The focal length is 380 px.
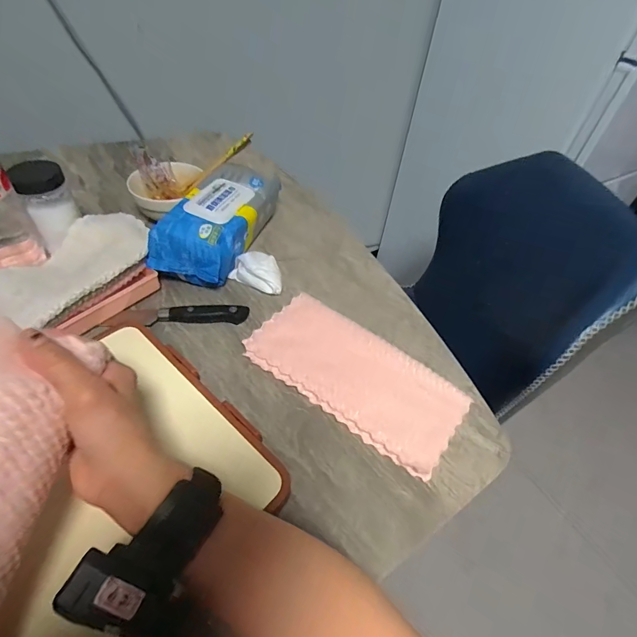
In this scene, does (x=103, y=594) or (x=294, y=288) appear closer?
(x=103, y=594)

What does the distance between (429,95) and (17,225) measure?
3.514ft

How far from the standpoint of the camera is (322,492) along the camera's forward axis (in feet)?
1.108

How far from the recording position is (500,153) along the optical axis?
99.1cm

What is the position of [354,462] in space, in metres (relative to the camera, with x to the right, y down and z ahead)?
(0.034, 0.137, 0.359)

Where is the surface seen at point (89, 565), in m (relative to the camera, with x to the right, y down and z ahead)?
(-0.131, 0.142, 0.217)

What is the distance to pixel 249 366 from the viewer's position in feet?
1.379

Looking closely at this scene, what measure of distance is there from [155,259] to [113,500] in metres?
0.303

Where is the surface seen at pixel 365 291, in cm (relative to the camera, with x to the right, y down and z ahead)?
(6.4, -3.7, 52.0)

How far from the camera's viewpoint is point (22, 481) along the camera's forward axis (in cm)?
21.4

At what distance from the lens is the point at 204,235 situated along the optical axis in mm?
449

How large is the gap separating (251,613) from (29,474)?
0.531 feet

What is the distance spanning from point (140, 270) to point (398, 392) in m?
0.333

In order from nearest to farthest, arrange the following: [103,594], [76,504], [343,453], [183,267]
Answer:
[103,594] → [76,504] → [343,453] → [183,267]

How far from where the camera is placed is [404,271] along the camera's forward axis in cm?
125.8

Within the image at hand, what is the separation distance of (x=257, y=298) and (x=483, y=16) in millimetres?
950

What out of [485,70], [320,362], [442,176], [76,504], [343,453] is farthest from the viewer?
[442,176]

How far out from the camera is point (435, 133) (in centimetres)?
110.2

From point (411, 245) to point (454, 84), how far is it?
45.4cm

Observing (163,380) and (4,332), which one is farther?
(163,380)

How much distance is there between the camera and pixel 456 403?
0.404 metres

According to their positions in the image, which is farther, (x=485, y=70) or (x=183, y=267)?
(x=485, y=70)

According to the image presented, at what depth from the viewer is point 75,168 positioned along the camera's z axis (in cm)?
65.7
